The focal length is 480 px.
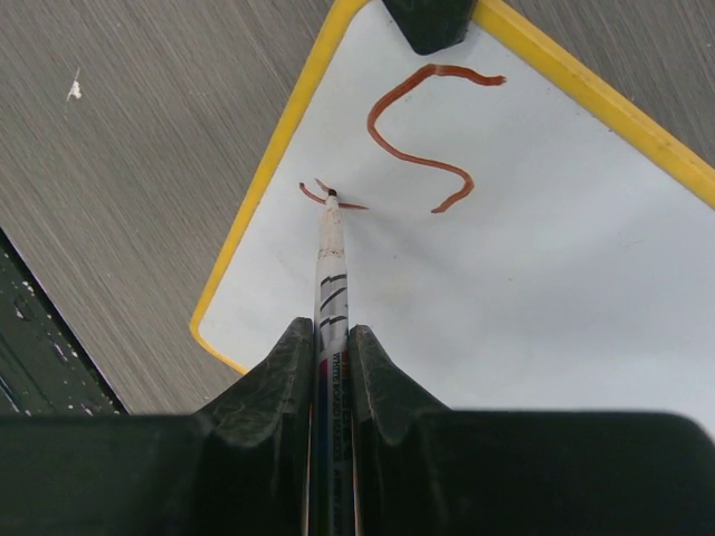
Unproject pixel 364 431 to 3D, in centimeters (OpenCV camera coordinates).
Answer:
(0.1, 2.6, 7.5)

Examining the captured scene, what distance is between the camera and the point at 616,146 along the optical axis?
0.410 feet

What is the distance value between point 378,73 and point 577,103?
52mm

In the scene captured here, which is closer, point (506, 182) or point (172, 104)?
point (506, 182)

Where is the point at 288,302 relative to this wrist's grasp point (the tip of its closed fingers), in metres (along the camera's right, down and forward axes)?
(-0.027, -0.003, 0.093)

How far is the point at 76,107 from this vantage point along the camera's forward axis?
326 mm

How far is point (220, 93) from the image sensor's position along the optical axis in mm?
331

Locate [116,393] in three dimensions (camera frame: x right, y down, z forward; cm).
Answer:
(-18.1, 9.5, 35.5)

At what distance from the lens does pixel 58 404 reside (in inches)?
13.86

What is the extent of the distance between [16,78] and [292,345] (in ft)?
1.090

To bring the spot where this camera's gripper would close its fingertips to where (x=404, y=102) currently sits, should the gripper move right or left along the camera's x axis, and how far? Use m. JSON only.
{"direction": "right", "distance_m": 0.021}

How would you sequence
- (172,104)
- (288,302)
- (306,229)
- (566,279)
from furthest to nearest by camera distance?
(172,104)
(288,302)
(306,229)
(566,279)

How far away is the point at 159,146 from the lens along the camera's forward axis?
0.333 m

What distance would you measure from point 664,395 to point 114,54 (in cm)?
37.1

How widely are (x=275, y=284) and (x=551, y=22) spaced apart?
0.270 meters

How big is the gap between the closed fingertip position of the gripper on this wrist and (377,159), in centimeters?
5.7

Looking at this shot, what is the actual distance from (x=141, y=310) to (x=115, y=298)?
2.0 centimetres

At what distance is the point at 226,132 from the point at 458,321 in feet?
0.717

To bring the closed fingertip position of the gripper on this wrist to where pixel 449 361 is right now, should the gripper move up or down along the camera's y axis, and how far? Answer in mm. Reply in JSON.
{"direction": "down", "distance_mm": 25}

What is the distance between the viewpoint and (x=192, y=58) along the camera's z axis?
1.072 feet

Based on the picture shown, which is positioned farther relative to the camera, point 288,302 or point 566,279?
point 288,302

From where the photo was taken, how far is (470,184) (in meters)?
0.152

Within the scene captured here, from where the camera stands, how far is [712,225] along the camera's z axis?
0.131 metres

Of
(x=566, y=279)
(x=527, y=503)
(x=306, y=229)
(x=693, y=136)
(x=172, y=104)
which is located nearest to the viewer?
(x=527, y=503)

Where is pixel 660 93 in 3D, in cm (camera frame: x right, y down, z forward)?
(21.6, -12.5, 34.9)

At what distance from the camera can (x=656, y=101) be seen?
0.350 metres

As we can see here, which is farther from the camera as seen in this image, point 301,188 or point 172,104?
point 172,104
